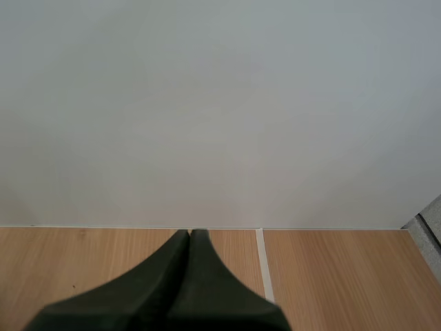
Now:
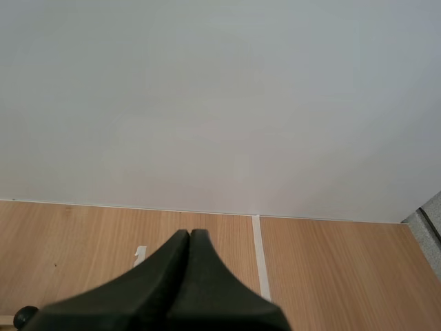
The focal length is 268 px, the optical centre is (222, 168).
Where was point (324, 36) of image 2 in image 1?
[308, 72]
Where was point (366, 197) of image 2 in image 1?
[364, 207]
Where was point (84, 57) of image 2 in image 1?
[93, 102]
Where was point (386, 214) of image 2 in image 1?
[386, 221]
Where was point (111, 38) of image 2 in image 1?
[116, 85]
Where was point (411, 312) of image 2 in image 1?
[412, 317]
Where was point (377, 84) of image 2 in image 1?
[362, 108]
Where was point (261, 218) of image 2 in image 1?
[264, 231]
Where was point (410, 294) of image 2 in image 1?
[411, 299]
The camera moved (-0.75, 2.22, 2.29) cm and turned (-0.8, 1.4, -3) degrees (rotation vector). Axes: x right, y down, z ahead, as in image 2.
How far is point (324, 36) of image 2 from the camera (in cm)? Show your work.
Match in image 1: (308, 72)
Lens distortion: small
Without the rotation = (308, 72) rotated by (0.8, -1.4, 3) degrees = (306, 73)
Shift in y = 73 - 36 = 37 px
Pixels from centre = 73 - 168 = -95 px
Depth = (focal length * move down - pixels from centre * move ahead) / shift = (268 * 2.22 - (-95) * 2.29) / 37 = (594.96 - (-217.55)) / 37 = 812.51 / 37 = 22.0 cm
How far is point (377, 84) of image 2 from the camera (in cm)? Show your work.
Match in image 1: (362, 108)
Lens distortion: small
Without the rotation = (362, 108) rotated by (0.8, -1.4, 3) degrees = (357, 112)
Shift in y = 112 - 84 = 28 px
Pixels from centre = 112 - 168 = -56 px
Depth = (focal length * move down - pixels from centre * move ahead) / shift = (268 * 2.22 - (-56) * 2.29) / 28 = (594.96 - (-128.24)) / 28 = 723.2 / 28 = 25.8 cm
